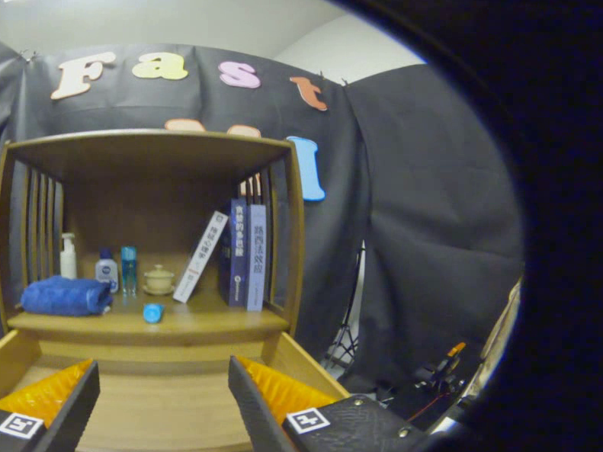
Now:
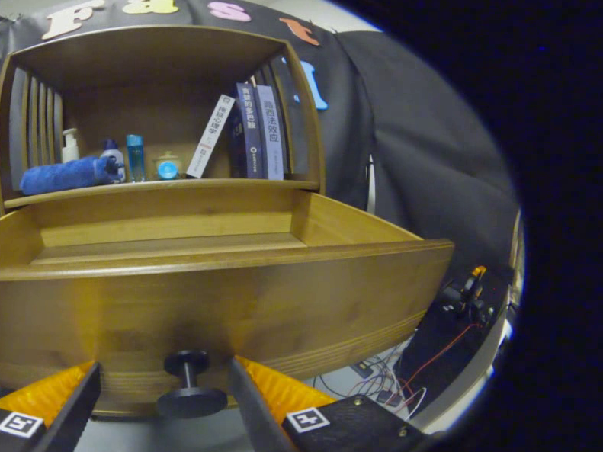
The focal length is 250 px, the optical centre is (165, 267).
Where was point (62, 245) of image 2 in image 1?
[57, 355]
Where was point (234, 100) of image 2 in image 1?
[226, 219]
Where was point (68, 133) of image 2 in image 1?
[66, 237]
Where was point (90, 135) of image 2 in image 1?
[88, 232]
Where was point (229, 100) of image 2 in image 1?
[222, 219]
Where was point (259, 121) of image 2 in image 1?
[247, 248]
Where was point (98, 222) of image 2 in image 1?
[90, 344]
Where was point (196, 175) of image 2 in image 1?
[182, 300]
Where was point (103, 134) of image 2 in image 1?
[100, 236]
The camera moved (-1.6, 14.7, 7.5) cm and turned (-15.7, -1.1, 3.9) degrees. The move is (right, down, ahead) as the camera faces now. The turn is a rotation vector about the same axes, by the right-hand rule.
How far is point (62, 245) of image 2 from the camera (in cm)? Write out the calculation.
Match in image 1: (57, 355)
Lens distortion: too large to triangulate
Depth by eye ~ 45.4 cm
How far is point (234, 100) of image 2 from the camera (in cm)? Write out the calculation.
Match in image 1: (226, 219)
Lens distortion: too large to triangulate
Depth by eye ~ 41.9 cm
